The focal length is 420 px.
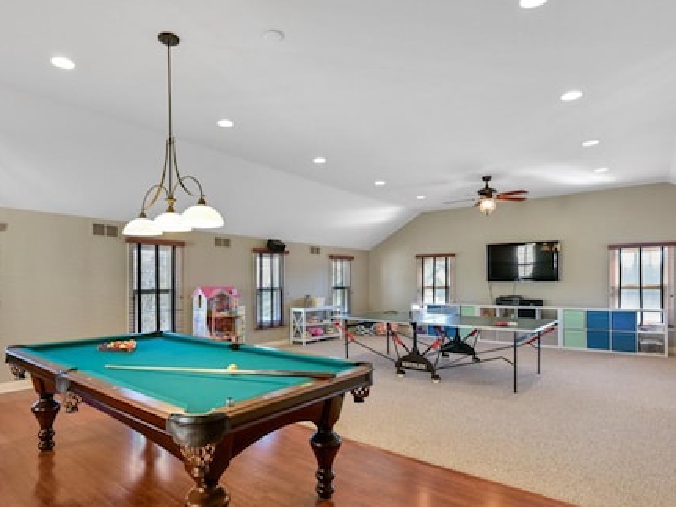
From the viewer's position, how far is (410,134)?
494 cm

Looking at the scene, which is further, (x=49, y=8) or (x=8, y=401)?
(x=8, y=401)

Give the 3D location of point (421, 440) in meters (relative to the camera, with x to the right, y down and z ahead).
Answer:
(0.69, 1.61, 3.58)

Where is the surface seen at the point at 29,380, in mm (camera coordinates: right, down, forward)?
(-3951, 1619, 4781)

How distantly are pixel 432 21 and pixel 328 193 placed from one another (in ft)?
17.0

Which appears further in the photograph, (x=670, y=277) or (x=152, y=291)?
(x=670, y=277)

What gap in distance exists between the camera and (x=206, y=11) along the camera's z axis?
2.52 m

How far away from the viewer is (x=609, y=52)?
10.7 ft

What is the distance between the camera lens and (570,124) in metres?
4.79

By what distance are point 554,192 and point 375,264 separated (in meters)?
4.40

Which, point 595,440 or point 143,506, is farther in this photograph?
point 595,440

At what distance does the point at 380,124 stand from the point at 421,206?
546 cm

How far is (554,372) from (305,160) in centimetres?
470

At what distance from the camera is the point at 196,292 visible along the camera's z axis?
6.65 m

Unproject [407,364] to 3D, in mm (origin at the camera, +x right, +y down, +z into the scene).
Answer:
(1016, 1733, 6463)

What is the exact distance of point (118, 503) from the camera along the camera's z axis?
2.33 m

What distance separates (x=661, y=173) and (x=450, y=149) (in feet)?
13.6

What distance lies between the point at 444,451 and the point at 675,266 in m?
6.92

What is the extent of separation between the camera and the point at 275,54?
121 inches

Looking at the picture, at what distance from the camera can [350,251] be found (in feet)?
35.5

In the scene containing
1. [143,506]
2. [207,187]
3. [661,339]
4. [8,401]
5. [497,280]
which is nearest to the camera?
[143,506]

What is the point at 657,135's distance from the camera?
5.33 m

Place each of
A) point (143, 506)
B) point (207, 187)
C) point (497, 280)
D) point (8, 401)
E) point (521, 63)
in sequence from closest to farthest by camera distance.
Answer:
point (143, 506) < point (521, 63) < point (8, 401) < point (207, 187) < point (497, 280)
